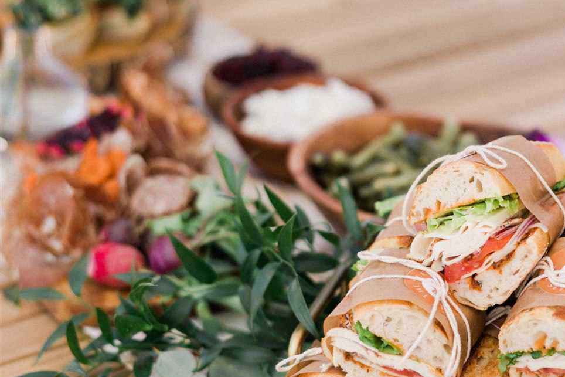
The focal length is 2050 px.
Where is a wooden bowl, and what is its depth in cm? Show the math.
Position in the image: (358, 138)
Opposite edges: (292, 172), (512, 126)
Size in pixels = sqrt((512 - 292)^2 + (172 - 126)^2) = 225 px
Physical size ≈ 18.8 cm
Depth = focal length * physical size / size in pixels = 2050 * 18.8 / 225 = 171.3 cm
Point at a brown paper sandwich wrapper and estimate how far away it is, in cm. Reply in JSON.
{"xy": [531, 182], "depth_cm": 135.6}
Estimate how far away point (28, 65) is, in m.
1.829
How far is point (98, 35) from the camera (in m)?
1.926
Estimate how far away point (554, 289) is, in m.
1.295
